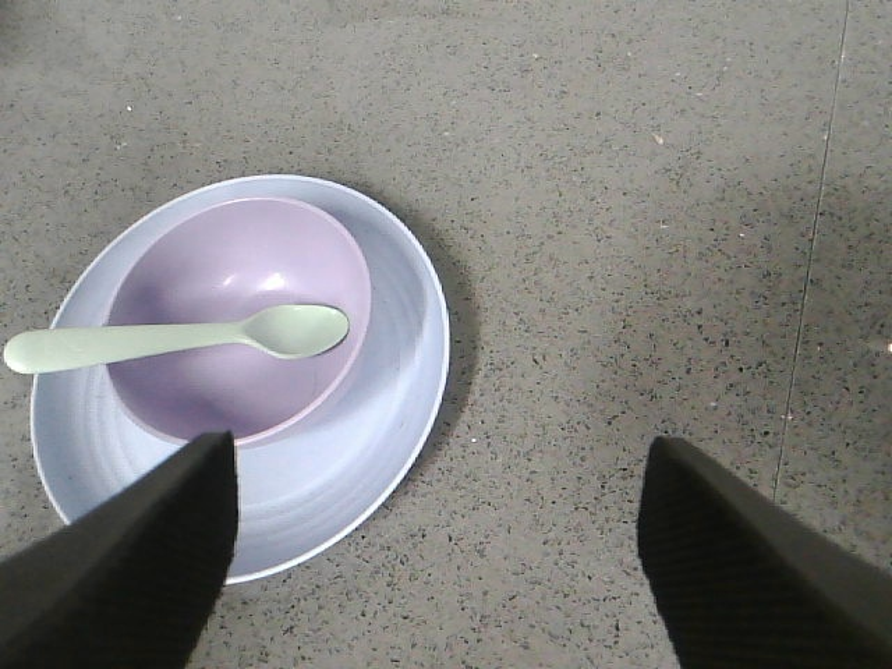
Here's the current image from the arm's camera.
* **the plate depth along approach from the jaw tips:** 19 cm
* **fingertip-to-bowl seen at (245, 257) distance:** 31 cm
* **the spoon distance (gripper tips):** 27 cm
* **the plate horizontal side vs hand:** Left
